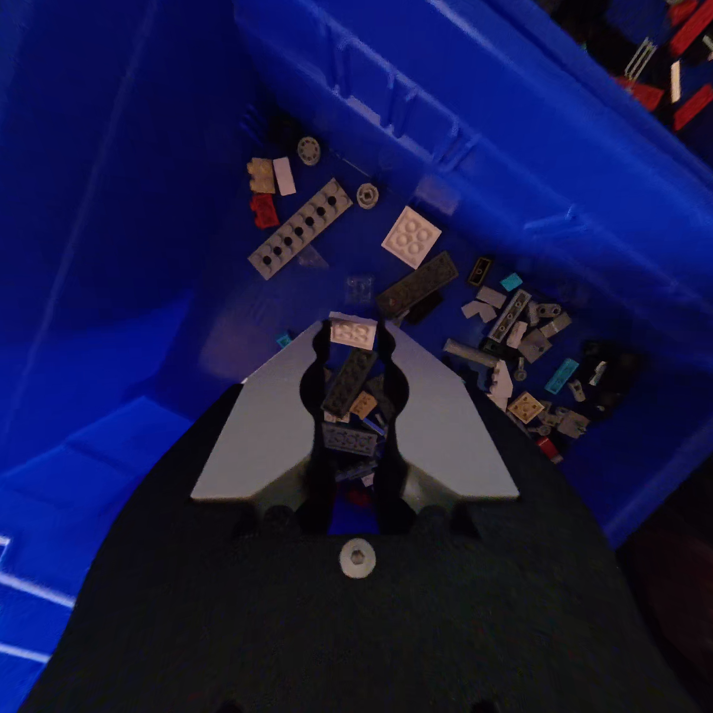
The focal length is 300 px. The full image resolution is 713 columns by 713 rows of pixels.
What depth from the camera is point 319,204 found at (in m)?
0.161

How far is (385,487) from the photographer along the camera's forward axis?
203 millimetres

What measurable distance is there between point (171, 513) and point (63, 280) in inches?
3.72

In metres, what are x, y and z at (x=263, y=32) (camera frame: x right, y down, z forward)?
(-0.032, -0.111, 0.103)

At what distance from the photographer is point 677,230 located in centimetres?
8.3

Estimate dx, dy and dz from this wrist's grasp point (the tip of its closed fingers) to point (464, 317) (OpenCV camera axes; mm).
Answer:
(65, -7, 29)

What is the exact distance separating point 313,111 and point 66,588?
20.8 centimetres

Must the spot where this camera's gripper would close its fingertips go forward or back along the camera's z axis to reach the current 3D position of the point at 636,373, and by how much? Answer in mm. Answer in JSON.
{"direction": "forward", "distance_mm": 26}

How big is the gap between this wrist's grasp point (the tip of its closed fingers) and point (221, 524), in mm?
109

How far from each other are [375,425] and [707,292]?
156mm

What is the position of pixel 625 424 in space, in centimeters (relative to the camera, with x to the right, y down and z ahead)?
(16.3, 4.1, 18.1)

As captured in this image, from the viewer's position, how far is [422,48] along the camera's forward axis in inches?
2.96

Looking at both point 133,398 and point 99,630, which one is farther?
point 133,398

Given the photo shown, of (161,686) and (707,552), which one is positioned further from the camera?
(707,552)

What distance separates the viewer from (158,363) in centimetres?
18.3

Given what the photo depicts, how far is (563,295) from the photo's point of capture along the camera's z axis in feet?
0.535

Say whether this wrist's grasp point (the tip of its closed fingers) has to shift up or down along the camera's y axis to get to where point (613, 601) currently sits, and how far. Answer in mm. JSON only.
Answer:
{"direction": "down", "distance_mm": 56}

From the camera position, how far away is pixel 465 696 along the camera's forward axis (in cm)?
3.8

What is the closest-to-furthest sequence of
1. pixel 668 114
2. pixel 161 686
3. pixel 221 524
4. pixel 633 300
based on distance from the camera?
pixel 161 686 < pixel 221 524 < pixel 633 300 < pixel 668 114

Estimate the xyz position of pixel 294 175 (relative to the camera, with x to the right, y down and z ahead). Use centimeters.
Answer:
(-3.3, -9.7, 16.0)

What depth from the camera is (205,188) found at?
0.139m

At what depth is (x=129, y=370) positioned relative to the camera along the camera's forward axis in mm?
160

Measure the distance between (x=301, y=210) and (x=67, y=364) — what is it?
0.126 m

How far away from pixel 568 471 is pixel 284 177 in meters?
0.247

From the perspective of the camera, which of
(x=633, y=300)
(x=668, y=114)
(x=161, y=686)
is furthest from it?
(x=668, y=114)

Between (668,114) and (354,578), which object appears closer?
(354,578)

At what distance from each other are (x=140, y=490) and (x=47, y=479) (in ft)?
0.362
